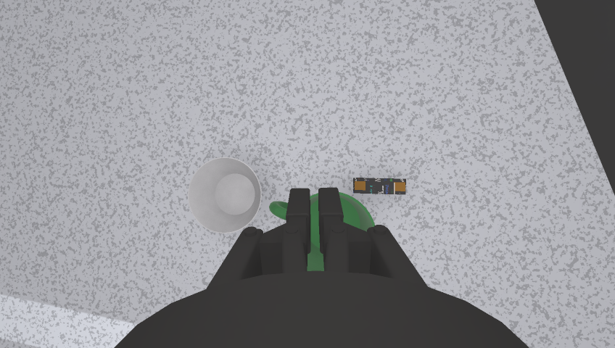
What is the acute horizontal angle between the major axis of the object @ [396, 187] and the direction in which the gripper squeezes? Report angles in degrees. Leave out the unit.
3

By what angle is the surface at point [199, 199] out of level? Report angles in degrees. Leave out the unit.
64

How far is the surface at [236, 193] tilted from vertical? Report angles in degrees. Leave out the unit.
90

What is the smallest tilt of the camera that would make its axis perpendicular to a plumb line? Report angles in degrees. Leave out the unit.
84

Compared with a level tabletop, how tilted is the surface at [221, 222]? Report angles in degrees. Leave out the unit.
64

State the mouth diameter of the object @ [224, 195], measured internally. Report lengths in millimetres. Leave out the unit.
82

